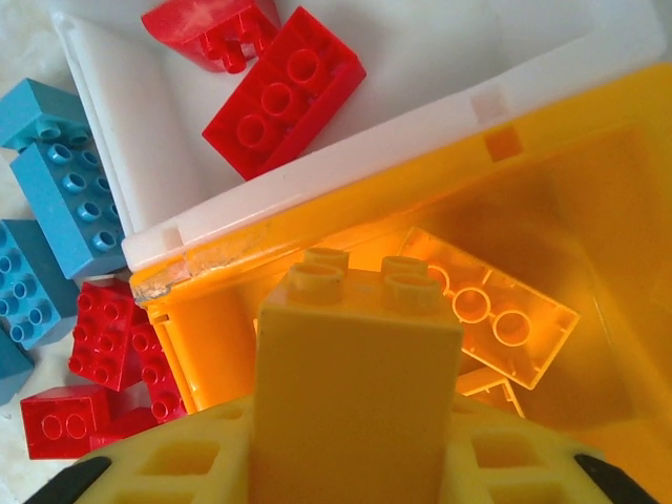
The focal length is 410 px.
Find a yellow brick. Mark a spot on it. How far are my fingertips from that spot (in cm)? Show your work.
Where the fingertips would meet: pixel (338, 412), depth ≈ 9.3 cm
Yellow brick: pixel (355, 366), depth ≈ 6.4 cm
Forward = object depth - fingertip depth = 6.4 - 9.3 = -2.9 cm
Right of the fingertips ≈ 0.2 cm
Down from the fingertips ≈ -1.8 cm
Total distance = √(forward² + right² + down²) = √((-2.9)² + 0.2² + (-1.8)²) = 3.4 cm
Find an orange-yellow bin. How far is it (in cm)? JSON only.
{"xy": [605, 243], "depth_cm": 12.6}
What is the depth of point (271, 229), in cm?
10.7
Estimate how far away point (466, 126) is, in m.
0.09
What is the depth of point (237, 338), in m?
0.18
